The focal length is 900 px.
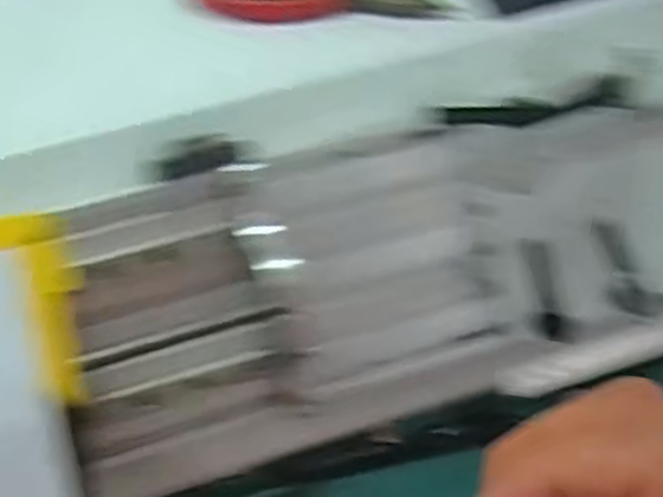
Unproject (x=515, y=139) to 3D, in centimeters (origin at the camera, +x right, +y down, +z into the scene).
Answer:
(8.4, -4.9, 41.8)

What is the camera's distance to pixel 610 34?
17.61 inches

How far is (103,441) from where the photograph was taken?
1.281 feet

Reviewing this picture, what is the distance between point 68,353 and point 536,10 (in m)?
0.278

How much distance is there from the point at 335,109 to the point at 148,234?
108mm

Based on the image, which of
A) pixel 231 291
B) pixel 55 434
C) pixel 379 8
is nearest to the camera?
pixel 55 434

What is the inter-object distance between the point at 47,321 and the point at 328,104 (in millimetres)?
164

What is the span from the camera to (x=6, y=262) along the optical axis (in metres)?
0.358

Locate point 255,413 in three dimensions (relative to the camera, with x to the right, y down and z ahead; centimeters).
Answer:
(-3.7, 8.0, 42.8)

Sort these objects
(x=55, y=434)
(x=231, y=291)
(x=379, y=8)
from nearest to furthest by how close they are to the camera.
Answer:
(x=55, y=434) < (x=231, y=291) < (x=379, y=8)

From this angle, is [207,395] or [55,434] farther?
[207,395]

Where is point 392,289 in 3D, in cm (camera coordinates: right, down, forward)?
(2.9, 2.0, 43.4)

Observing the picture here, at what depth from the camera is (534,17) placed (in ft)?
1.496

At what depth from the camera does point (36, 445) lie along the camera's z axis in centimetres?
35.4

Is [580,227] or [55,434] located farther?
[580,227]

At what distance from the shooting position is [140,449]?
404mm

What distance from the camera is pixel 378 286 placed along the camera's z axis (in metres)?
0.433

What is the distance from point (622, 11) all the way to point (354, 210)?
0.166 m

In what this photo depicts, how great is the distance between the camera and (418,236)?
430 mm

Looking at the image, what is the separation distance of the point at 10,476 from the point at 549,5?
13.12 inches

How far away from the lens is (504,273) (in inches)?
17.15

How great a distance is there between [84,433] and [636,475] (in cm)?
26.1
